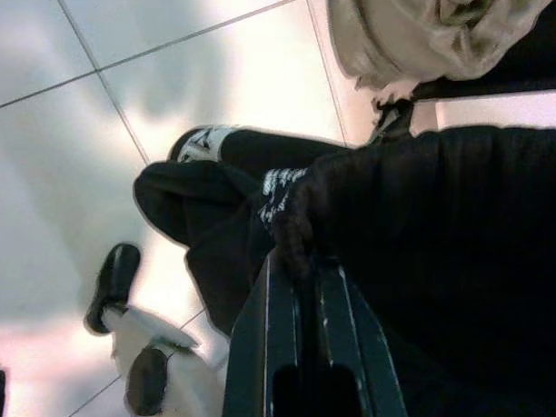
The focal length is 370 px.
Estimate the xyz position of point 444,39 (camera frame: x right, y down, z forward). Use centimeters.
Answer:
(35.3, -35.7, 77.7)

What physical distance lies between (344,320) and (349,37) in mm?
940

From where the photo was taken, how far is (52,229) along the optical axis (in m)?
0.622

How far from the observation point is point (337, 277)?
8.2 cm

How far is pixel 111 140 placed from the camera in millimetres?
665

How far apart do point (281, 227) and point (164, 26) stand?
723 millimetres

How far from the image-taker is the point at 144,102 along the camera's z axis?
27.21 inches

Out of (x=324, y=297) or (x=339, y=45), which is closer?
(x=324, y=297)

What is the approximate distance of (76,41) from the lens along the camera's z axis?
1.995 feet

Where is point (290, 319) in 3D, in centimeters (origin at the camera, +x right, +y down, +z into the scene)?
(0.2, 2.2, 7.2)

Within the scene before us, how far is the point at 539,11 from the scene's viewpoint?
71.9cm

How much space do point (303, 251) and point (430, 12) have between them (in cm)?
84.7

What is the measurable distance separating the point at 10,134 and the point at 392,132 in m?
0.900

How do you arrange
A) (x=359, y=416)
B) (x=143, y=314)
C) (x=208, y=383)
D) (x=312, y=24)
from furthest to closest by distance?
(x=312, y=24)
(x=143, y=314)
(x=208, y=383)
(x=359, y=416)

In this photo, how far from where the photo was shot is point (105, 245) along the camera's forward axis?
2.221ft

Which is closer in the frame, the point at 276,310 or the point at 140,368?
the point at 276,310

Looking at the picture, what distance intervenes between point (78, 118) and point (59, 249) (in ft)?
0.744

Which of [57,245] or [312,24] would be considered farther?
[312,24]

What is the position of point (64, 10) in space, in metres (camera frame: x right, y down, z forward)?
(-0.341, -0.318, 0.592)

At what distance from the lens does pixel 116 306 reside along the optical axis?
2.058 feet

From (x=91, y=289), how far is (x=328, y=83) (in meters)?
0.724

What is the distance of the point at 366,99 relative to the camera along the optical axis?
41.40 inches

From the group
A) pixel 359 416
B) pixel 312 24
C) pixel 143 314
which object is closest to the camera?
pixel 359 416
